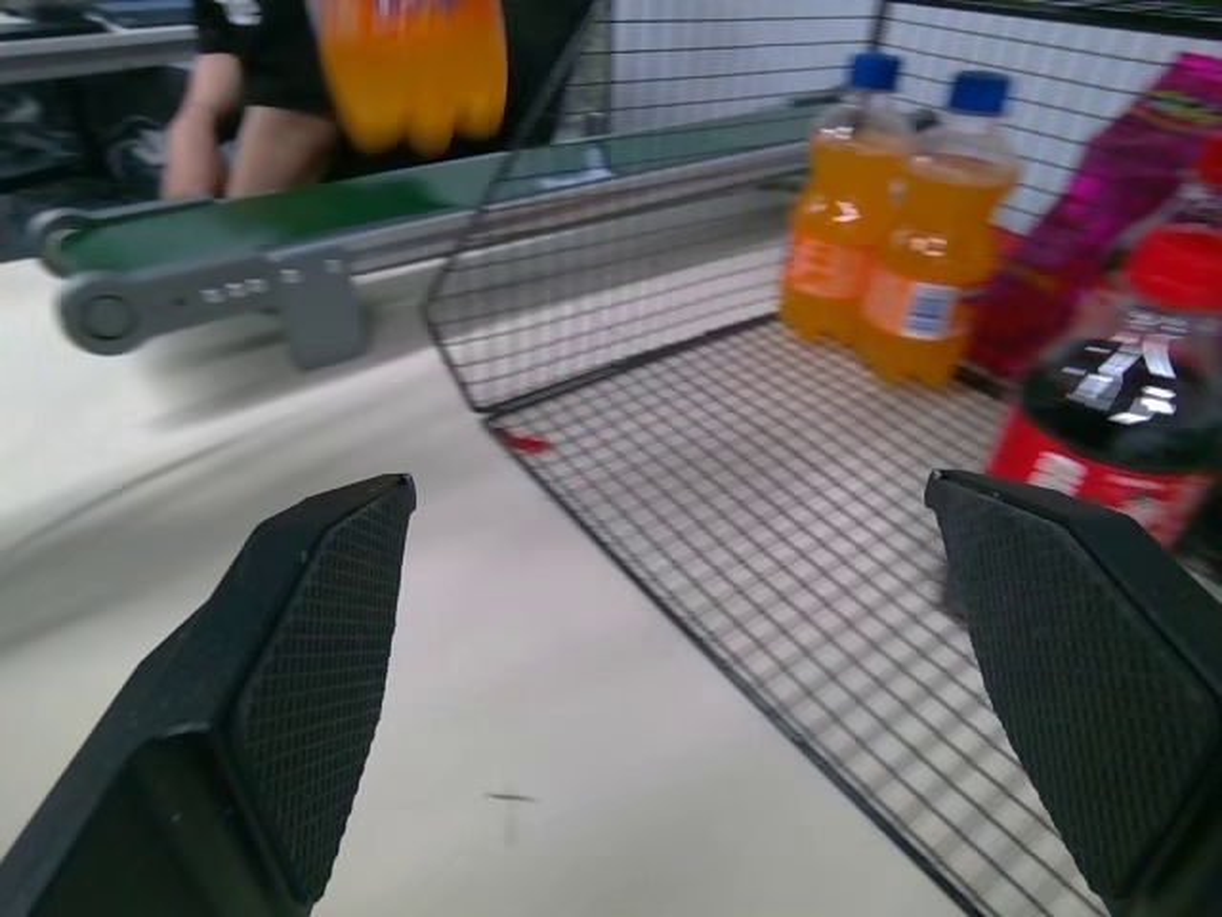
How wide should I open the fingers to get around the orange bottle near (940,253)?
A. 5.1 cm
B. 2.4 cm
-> A
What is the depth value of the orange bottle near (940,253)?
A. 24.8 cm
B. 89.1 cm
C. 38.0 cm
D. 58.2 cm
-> C
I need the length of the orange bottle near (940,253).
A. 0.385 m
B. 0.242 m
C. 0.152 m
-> C
